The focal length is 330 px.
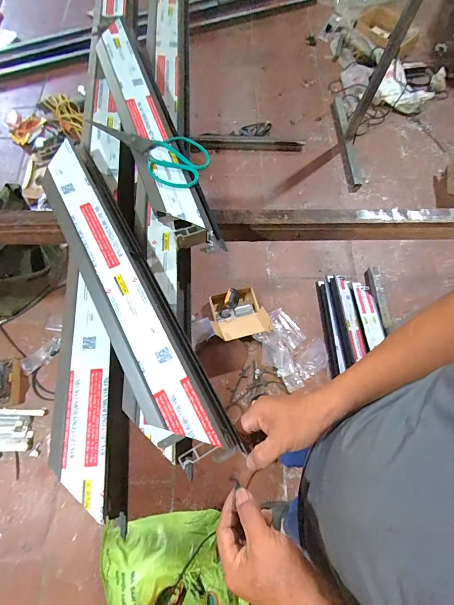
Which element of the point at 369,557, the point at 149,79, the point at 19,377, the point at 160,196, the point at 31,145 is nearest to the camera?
the point at 369,557

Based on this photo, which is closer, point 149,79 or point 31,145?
point 149,79

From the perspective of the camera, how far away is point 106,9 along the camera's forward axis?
2.413 feet

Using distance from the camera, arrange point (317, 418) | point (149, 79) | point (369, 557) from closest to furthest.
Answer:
point (369, 557) → point (317, 418) → point (149, 79)

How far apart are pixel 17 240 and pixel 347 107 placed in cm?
193.2

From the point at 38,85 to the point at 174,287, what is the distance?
6.548 ft

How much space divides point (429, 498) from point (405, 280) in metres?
1.480

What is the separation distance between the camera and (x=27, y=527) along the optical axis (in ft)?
3.592

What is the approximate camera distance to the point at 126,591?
0.962 m

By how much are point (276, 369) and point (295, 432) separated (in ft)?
3.157

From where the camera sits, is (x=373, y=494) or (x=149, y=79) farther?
(x=149, y=79)

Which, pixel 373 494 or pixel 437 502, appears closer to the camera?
pixel 437 502

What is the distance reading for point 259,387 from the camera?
1315 millimetres

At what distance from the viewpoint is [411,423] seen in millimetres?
293

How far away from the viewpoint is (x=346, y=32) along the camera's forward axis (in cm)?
212.9

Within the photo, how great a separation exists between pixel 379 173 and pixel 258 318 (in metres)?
1.116

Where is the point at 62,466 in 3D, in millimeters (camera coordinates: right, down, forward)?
(-201, 201, 406)

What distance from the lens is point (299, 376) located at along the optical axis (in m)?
1.336

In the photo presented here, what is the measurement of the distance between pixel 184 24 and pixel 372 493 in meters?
0.941

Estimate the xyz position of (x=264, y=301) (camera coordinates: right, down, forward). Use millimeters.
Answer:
(165, -6, 1454)

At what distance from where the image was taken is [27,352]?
1313 mm

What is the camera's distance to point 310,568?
1.082 ft

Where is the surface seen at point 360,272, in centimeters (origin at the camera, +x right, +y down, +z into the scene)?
(62.7, -14.1, 156.0)
